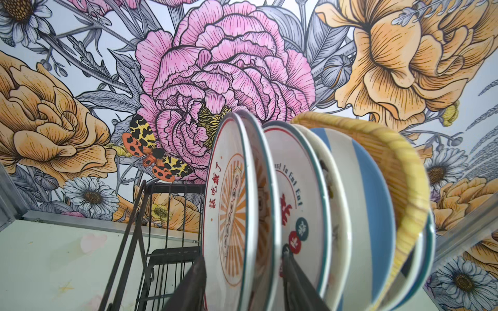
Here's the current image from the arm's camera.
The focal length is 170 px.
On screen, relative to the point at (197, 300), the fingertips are higher.
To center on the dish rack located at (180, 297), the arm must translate left.
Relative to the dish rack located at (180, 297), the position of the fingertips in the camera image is higher.
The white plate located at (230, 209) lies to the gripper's left.
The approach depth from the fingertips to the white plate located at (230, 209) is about 66 millimetres.
